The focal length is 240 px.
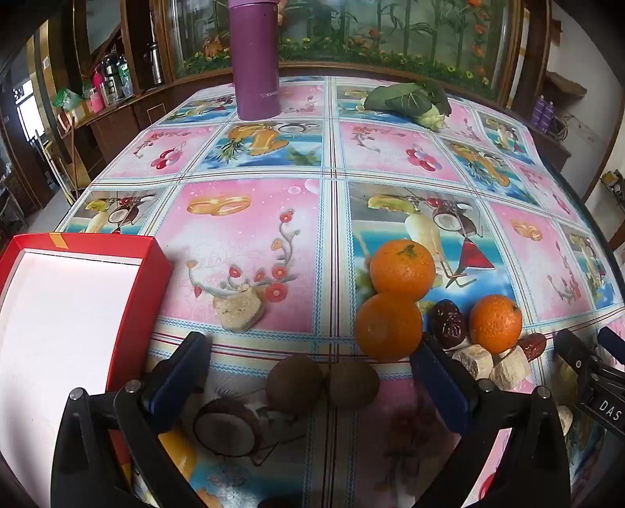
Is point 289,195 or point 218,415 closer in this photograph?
point 218,415

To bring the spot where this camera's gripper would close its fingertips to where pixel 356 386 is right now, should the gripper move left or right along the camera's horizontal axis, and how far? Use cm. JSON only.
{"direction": "right", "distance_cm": 1.8}

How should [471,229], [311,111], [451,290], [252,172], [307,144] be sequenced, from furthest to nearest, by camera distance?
[311,111] > [307,144] > [252,172] > [471,229] > [451,290]

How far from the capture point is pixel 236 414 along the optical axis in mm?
93

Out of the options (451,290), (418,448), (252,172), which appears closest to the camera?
(418,448)

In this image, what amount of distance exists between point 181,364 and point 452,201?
227 millimetres

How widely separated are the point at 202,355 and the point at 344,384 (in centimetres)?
6.6

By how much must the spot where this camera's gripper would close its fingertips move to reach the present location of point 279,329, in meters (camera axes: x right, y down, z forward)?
(-0.016, -0.002, -0.011)

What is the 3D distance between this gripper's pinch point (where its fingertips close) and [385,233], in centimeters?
8.1

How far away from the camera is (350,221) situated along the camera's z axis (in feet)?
0.54

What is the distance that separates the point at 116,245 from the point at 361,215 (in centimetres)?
17.0

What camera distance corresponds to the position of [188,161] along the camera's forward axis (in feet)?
0.73

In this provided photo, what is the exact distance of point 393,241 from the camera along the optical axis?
119 mm

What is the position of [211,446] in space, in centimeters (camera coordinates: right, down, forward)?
(-4.6, 8.4, 8.1)

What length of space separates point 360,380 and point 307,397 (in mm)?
22

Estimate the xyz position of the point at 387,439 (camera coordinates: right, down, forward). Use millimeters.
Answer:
(36, 80, 85)

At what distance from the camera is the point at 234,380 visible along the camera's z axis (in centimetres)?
10.3

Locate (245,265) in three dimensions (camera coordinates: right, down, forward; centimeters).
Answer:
(-3.9, 0.1, 14.2)

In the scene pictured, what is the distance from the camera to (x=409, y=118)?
1.004ft

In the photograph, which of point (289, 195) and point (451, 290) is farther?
point (289, 195)

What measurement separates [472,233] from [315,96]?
0.34 metres

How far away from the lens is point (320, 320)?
0.12 m

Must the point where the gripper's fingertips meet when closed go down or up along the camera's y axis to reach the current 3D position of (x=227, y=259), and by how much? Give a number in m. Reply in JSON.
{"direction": "up", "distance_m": 0.038}

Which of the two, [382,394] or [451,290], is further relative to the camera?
[451,290]

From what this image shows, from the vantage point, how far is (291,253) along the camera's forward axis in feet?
0.48

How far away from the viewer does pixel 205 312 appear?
0.406 ft

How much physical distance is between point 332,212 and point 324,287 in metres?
0.06
